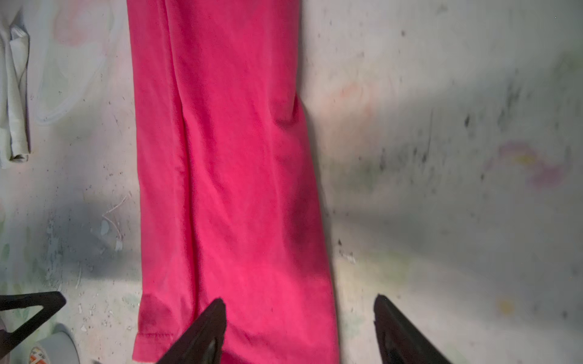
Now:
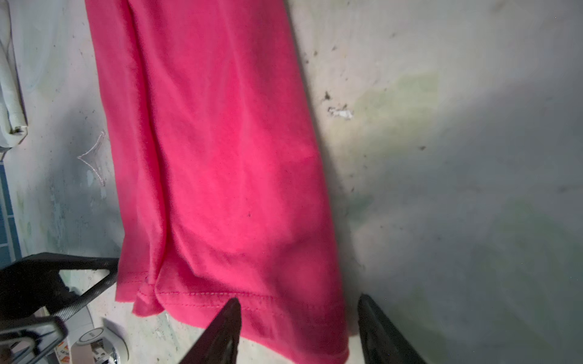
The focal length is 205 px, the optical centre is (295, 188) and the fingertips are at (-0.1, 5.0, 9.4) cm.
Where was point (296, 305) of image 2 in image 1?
out of view
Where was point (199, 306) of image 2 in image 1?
out of view
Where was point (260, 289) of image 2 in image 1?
out of view
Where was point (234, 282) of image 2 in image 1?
[253, 360]
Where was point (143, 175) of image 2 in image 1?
[180, 260]
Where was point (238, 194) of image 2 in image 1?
[263, 291]
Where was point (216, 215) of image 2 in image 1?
[241, 301]
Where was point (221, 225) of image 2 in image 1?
[244, 310]
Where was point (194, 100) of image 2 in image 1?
[233, 209]
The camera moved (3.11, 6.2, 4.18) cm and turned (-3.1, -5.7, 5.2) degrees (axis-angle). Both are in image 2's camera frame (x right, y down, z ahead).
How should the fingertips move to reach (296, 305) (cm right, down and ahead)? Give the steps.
Same point in image 1: out of view, so can't triangulate
Depth by eye ≈ 10.0 cm
Right of the camera ≈ 0.0 cm
Down from the camera ≈ 5.3 cm
Offset = (right, down, depth) - fingertips = (0.0, 5.3, 10.0) - (-0.1, 5.0, 9.4) = (0.1, 0.3, 0.6) cm
Between the fingers? yes
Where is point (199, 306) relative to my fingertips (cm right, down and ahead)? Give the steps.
Same point in image 1: out of view, so can't triangulate
Depth by eye ≈ 12.7 cm
Right of the camera ≈ -6.0 cm
Down from the camera ≈ 6.8 cm
Offset = (right, down, depth) - fingertips = (-6.0, 6.8, 12.7) - (-0.1, 5.0, 9.4) = (-5.9, 1.8, 3.3) cm
Between the fingers? no
